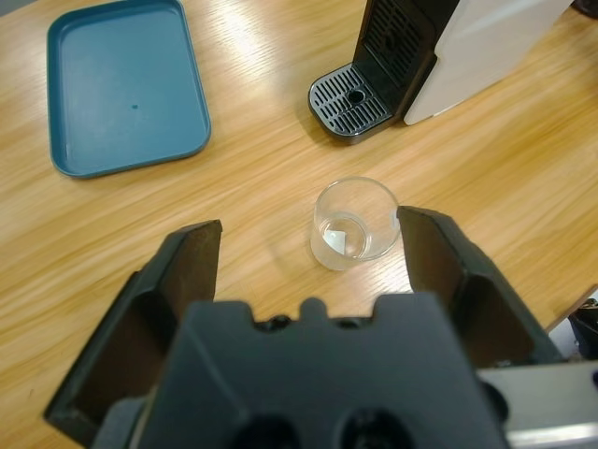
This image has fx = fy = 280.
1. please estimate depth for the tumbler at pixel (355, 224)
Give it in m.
0.304 meters
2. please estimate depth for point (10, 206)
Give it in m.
0.285 meters
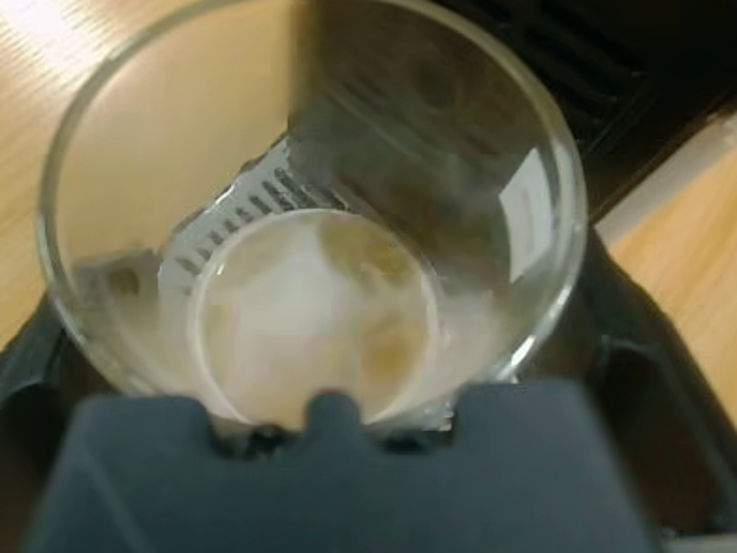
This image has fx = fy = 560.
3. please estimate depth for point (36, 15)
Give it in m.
0.209 meters
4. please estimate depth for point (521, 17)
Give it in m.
0.098 meters
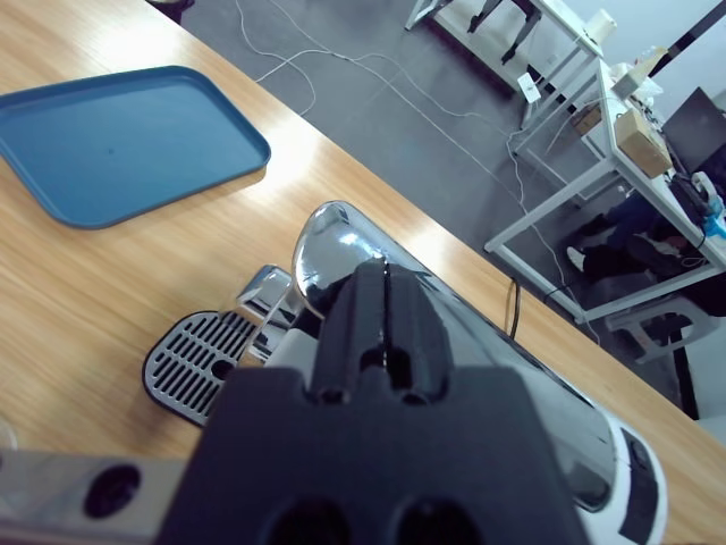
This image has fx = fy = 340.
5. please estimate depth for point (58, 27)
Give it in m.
0.361 meters
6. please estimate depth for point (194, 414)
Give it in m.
0.257 meters
